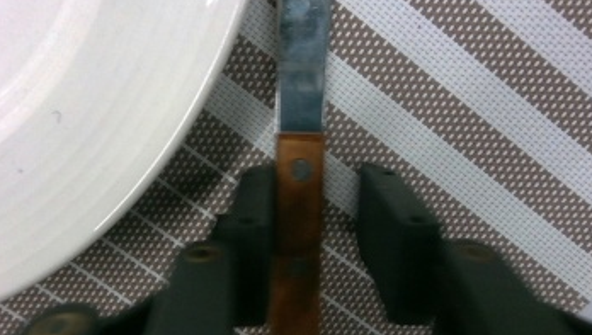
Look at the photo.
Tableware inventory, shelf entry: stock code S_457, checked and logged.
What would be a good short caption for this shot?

Gripper reaching for a utensil

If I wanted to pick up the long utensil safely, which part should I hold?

The brown handle

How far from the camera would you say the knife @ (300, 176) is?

3.6 inches

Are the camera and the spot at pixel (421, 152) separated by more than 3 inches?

yes

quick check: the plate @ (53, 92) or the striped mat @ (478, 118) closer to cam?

the plate

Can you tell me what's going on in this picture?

A black gripper is positioned around the brown handle of a metal utensil lying on a striped surface, beside part of a pale round dish.

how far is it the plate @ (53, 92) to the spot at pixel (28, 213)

1.2 inches

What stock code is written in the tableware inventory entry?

The stock code is S_457.

